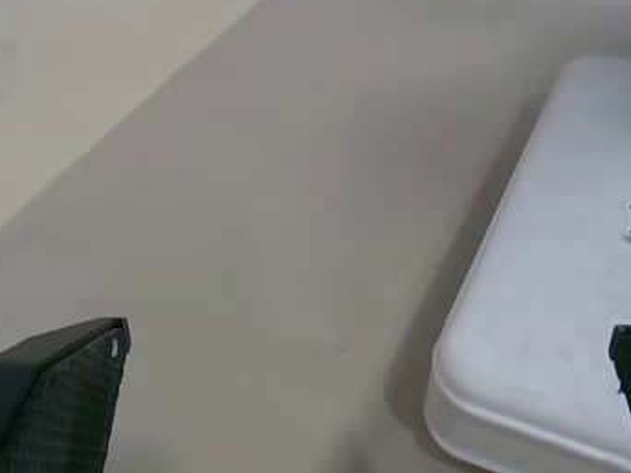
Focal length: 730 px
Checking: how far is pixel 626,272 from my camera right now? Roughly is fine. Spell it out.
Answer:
one hundred ninety-seven millimetres
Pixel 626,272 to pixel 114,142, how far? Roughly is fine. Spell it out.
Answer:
two hundred twenty-one millimetres
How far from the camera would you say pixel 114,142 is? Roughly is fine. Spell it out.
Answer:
three hundred twenty-three millimetres
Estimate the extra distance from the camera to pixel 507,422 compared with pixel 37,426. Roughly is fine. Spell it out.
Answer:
one hundred millimetres
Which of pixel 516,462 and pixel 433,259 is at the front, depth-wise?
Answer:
pixel 516,462
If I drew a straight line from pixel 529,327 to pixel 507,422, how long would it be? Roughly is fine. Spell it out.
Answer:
twenty-six millimetres
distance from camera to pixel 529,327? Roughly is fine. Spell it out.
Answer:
one hundred eighty-three millimetres
